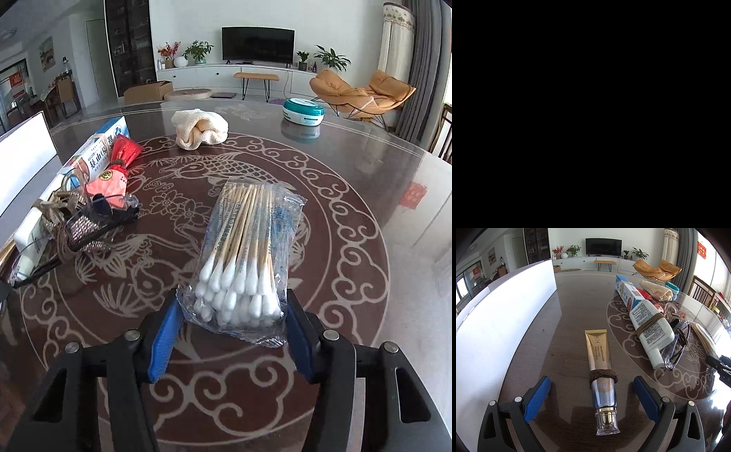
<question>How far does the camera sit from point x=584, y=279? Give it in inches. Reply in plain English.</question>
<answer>12.9 inches from the camera.</answer>
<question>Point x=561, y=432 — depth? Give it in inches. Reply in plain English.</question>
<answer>The camera is 3.3 inches from point x=561, y=432.</answer>
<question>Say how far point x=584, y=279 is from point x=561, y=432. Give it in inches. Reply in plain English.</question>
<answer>approx 16.3 inches</answer>
